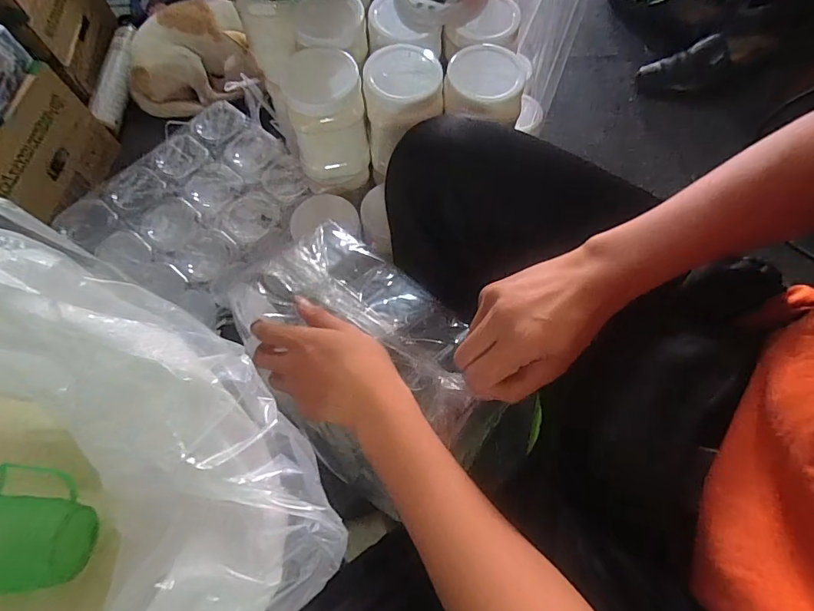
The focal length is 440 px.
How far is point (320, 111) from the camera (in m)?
0.535
